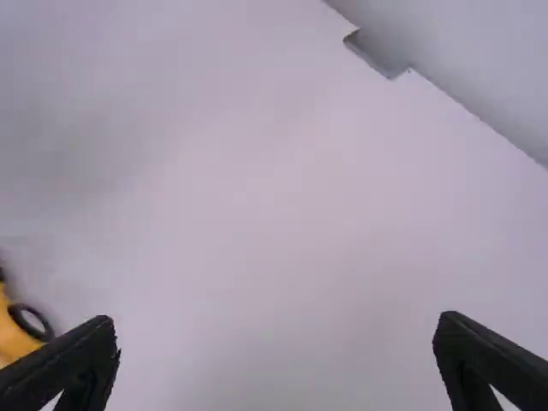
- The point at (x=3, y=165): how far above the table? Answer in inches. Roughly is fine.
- 0 inches.
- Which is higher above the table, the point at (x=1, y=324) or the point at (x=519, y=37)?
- The point at (x=519, y=37).
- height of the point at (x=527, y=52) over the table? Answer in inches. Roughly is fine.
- 2 inches.
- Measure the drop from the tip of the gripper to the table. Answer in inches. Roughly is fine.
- 5 inches.
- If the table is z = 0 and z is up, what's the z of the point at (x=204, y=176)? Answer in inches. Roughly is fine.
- 0 inches.
